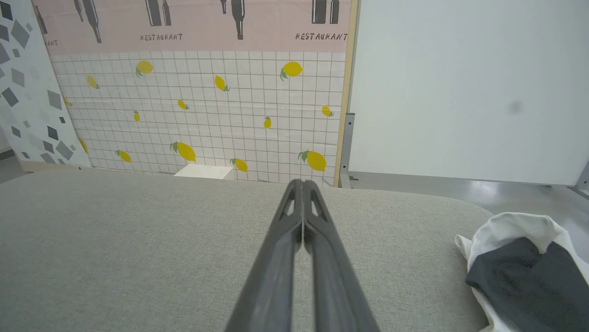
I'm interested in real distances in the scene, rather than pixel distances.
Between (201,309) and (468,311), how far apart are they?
279mm

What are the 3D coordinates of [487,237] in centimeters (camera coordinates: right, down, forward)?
(23.4, 8.7, 26.4)

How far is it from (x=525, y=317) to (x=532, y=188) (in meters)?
1.427

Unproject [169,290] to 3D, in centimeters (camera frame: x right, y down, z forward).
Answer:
(-13.6, 13.8, 24.6)

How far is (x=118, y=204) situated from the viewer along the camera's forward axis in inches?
15.43

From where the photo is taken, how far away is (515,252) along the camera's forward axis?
23.6 cm

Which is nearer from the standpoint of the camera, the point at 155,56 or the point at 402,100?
the point at 155,56

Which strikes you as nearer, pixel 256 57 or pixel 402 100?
pixel 256 57

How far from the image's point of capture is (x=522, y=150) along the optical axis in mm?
1004

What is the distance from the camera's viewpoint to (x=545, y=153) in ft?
3.257

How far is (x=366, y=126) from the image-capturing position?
1.064 metres

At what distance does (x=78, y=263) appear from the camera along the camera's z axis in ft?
0.898

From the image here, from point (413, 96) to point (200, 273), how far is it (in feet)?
3.432

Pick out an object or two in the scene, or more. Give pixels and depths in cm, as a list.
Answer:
- garment (520, 272): 21.1 cm

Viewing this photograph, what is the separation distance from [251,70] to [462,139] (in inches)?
38.69

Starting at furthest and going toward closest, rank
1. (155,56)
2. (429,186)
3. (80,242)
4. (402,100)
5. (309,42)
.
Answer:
(429,186), (402,100), (155,56), (309,42), (80,242)

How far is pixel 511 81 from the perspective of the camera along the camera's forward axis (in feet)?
2.937

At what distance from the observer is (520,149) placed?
1.001 meters
